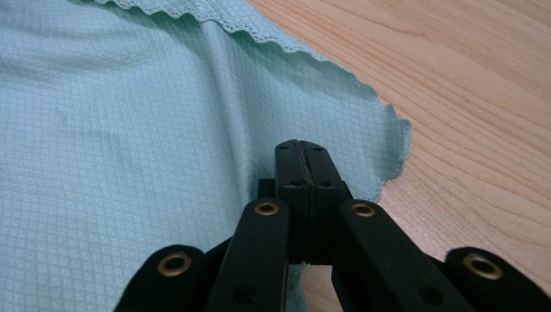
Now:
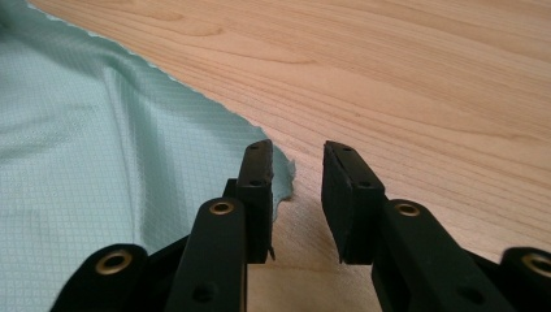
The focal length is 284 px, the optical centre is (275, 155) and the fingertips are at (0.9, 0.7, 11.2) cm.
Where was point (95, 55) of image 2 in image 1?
out of view
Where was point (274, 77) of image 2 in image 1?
[381, 42]
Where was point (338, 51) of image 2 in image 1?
[448, 29]
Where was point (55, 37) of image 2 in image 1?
out of view
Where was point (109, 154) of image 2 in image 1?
[198, 87]
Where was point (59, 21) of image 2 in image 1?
out of view
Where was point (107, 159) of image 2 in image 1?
[196, 92]
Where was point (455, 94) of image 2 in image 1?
out of view
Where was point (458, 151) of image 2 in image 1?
out of view
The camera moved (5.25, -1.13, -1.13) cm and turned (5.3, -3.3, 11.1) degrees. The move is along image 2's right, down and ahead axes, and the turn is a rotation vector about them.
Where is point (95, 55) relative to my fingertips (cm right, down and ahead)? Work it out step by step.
Match in image 1: out of view, so can't triangulate
Depth by eye ≈ 16.8 cm
Right of the camera ≈ -10.8 cm
Down from the camera ≈ -6.0 cm
Offset = (right, down, depth) − fingertips = (-10.8, -6.0, 16.8) − (0.9, 0.7, 11.2) = (-11.7, -6.7, 5.6) cm
Between the fingers? no
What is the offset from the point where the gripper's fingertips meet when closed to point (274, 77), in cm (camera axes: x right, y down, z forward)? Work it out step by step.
Match in image 1: (381, 42)
Lens distortion: small
Without the rotation = (381, 42) rotated by (-5.3, 3.3, -11.1) degrees = (375, 50)
Shift in x = 375 − 274 = 101 px
Pixels from centre = 375 − 275 = 100 px
Depth = (focal length × move right − pixels from centre × move ahead) / shift = (284 × 5.25 − 100 × (-1.13)) / 101 = (1491 − (-113)) / 101 = 1604 / 101 = 15.9 cm
Right of the camera = (x − centre x) × depth / focal length = (274 − 275) × 15.9 / 284 = -0.1 cm
Down from the camera = (y − centre y) × depth / focal length = (77 − 155) × 15.9 / 284 = -4.4 cm
Offset = (right, down, depth) − fingertips = (-0.1, -4.4, 15.9) − (0.9, 0.7, 11.2) = (-1.0, -5.1, 4.7) cm
Between the fingers? no
